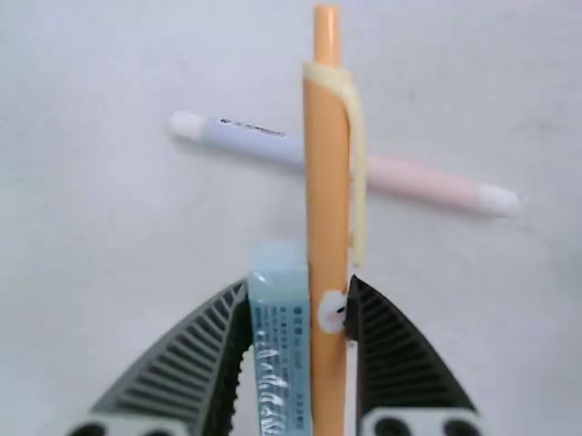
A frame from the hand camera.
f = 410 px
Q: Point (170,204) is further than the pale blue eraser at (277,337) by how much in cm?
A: 8.4 centimetres
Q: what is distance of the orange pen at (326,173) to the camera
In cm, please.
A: 10.4 centimetres
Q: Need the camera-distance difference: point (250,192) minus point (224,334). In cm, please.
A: 9.2 centimetres
